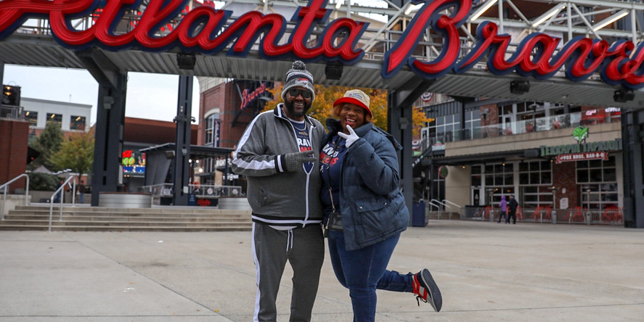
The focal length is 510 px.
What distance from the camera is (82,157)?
45234 mm

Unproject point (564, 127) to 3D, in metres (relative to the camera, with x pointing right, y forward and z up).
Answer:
(14.71, 30.96, 2.05)

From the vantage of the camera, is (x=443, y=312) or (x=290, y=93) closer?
(x=290, y=93)

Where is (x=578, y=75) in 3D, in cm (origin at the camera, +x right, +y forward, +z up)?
(899, 1789, 299)

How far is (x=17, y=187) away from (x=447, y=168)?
2928 cm

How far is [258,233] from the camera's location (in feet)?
10.8

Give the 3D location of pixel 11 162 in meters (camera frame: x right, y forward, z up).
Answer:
(-17.80, 29.21, -0.10)

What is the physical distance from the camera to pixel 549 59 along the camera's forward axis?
17.7 meters

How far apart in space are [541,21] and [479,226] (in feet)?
29.5

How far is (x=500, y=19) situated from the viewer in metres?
18.2

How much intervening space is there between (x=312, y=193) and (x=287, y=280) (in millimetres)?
3029

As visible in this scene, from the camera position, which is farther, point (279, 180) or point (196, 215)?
point (196, 215)

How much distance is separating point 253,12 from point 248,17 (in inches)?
8.2

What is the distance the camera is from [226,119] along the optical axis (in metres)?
49.2

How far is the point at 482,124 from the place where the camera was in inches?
1552

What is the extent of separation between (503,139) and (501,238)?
21461mm

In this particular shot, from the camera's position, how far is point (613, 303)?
4.79 metres

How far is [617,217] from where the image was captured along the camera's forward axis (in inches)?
1046

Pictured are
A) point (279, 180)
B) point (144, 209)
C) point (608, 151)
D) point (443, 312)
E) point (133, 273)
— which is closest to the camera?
point (279, 180)

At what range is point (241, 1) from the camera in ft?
59.5

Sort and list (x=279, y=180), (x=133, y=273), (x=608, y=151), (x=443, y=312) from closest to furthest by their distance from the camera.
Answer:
(x=279, y=180)
(x=443, y=312)
(x=133, y=273)
(x=608, y=151)

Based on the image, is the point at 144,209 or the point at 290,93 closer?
the point at 290,93

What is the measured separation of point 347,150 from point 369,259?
0.67 meters
